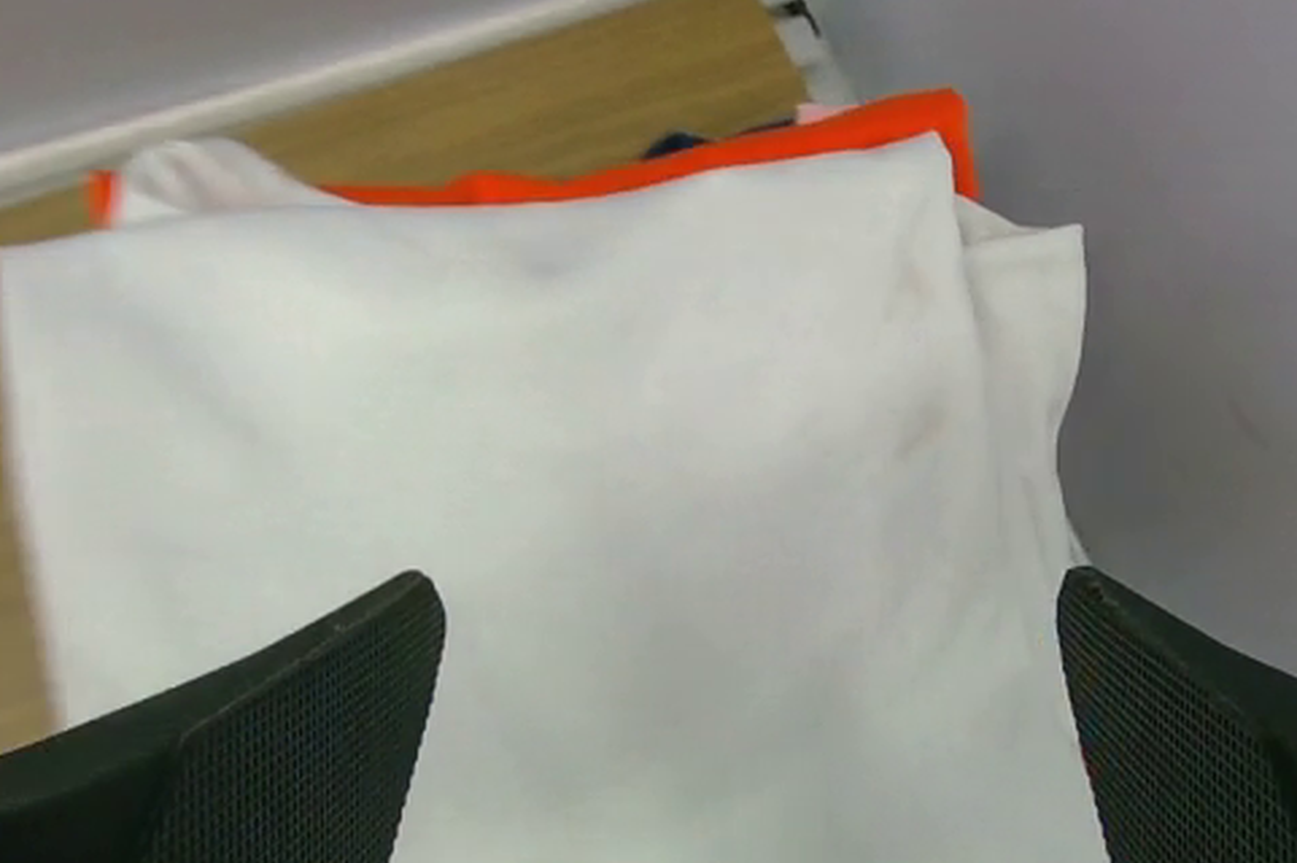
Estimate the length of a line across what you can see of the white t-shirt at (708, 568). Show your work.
Physical size: about 23.3 cm
Endpoints: (36, 603), (1073, 550)
Size in the image = sqrt((1073 - 36)^2 + (603 - 550)^2) = 1038 px
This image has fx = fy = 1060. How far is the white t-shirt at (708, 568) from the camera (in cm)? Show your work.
Distance = focal length * physical size / size in the image = 1060 * 23.3 / 1038 = 23.8 cm
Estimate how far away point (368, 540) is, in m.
0.229
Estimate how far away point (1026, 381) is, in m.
0.272
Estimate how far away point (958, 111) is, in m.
0.283
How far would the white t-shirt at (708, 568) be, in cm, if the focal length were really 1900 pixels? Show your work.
Distance = focal length * physical size / size in the image = 1900 * 23.3 / 1038 = 42.6 cm
